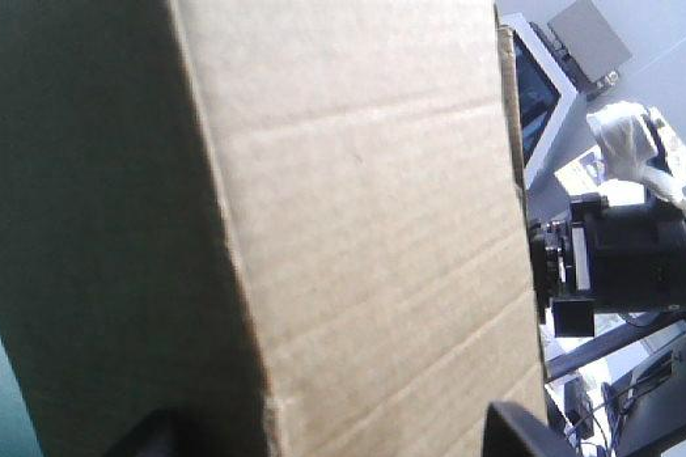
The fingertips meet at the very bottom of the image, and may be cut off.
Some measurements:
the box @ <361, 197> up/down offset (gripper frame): up: 4.3 centimeters
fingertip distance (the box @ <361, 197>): 4.9 centimeters
